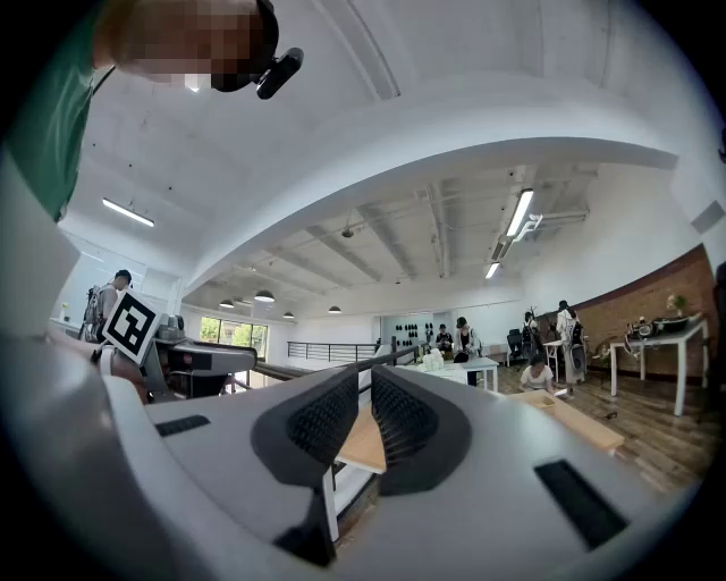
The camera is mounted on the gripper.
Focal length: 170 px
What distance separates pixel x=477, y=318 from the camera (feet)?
approximately 17.8 feet
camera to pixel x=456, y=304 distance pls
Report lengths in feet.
approximately 19.3 feet
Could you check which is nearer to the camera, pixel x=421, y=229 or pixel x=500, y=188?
pixel x=500, y=188
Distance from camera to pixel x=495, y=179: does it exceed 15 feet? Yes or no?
no
